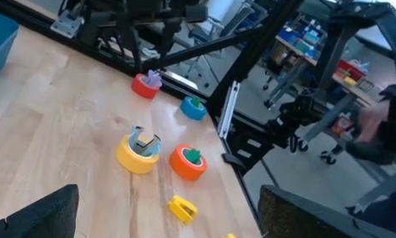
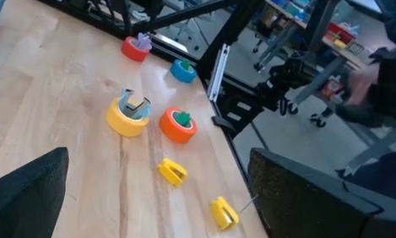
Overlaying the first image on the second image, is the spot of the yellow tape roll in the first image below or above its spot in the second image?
below

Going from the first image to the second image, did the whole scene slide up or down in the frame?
up

